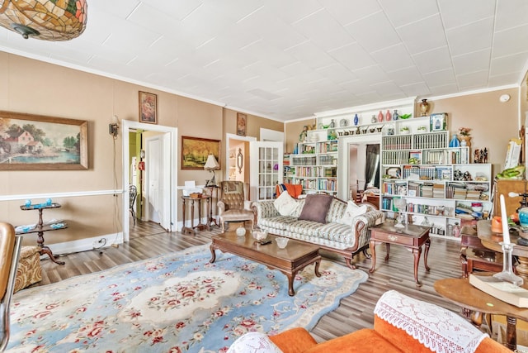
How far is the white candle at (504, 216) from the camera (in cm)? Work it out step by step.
Opposite edges: (501, 194), (507, 244)
Physical size: about 29.8 cm
Size in the image = sqrt((507 - 501)^2 + (244 - 194)^2) = 50 px
Focal length: about 240 px
Depth = focal length * physical size / size in the image = 240 * 29.8 / 50 = 143.0 cm
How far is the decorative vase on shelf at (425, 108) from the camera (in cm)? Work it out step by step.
Opposite edges: (424, 98), (424, 116)
Physical size: about 37.7 cm
Size in the image = 116 - 98 = 18 px
Depth = focal length * physical size / size in the image = 240 * 37.7 / 18 = 502.7 cm
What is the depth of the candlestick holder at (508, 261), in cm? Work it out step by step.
Opposite edges: (511, 243), (511, 283)
Physical size: about 22.8 cm
Size in the image = 283 - 243 = 40 px
Depth = focal length * physical size / size in the image = 240 * 22.8 / 40 = 136.8 cm
